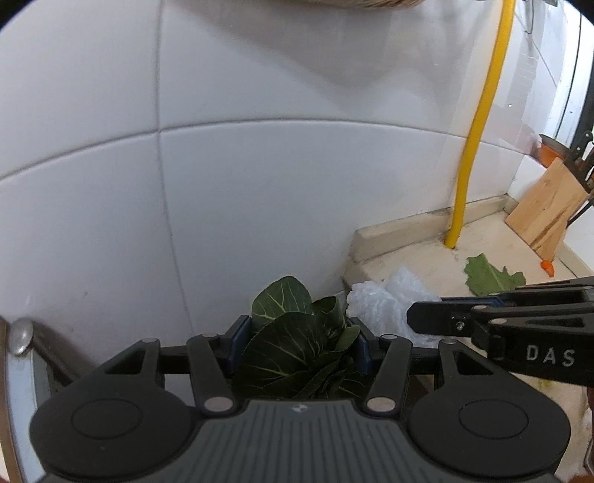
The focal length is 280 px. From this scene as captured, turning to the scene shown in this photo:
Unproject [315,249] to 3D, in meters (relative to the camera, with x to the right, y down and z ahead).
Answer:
(0.018, -0.009, 0.305)

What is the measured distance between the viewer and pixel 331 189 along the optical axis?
257 millimetres

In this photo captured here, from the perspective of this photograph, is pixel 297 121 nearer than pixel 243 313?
Yes

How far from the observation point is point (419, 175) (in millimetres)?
316

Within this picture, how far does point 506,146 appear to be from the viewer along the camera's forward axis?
41.1cm

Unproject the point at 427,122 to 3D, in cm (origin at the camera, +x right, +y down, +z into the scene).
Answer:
(14.5, -15.2, 26.1)

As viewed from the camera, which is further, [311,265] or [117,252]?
[311,265]

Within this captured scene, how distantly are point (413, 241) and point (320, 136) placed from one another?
0.240m

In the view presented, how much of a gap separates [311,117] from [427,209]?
26.2cm

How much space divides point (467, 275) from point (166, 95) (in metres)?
0.415

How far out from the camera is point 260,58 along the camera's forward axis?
0.473 feet

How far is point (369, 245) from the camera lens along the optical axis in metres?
0.327

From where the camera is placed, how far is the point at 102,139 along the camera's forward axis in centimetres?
12.6

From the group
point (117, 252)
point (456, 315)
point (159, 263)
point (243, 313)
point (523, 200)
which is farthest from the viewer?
point (523, 200)

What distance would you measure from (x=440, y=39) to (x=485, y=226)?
0.422 meters

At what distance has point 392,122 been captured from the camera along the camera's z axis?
0.776 ft

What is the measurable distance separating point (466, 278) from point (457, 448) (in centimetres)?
37.4

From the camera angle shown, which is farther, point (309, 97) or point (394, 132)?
point (394, 132)

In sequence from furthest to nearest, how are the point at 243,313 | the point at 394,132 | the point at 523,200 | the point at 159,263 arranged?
the point at 523,200, the point at 243,313, the point at 394,132, the point at 159,263

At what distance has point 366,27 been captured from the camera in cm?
15.5

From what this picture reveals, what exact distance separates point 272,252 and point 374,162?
0.449 feet

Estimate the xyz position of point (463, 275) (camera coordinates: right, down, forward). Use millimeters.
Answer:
(237, 26, 351)

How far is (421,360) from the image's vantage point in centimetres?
9.0
